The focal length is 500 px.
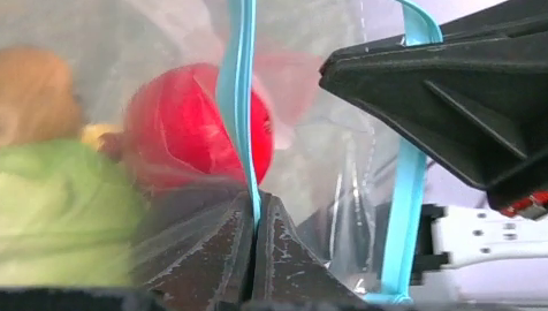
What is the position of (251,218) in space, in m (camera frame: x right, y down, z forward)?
(-0.005, 0.015, 0.120)

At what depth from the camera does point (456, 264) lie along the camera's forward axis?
49.1 centimetres

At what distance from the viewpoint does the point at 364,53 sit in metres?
0.17

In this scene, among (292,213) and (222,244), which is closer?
(222,244)

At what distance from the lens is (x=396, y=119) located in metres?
0.19

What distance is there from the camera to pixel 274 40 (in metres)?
0.62

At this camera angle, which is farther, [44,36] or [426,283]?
[426,283]

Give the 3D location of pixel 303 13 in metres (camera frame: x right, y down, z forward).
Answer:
(0.041, -0.195, 0.677)

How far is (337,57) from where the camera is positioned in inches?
6.96

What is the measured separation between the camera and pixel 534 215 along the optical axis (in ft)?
0.62

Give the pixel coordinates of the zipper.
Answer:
(234, 40)

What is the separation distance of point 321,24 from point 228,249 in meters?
0.64

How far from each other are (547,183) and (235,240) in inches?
5.09

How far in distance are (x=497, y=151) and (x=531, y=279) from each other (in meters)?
0.69

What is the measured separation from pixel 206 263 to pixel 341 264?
516 millimetres

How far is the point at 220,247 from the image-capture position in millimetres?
99

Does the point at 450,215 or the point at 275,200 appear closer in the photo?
the point at 275,200

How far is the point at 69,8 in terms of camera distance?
1.388 ft
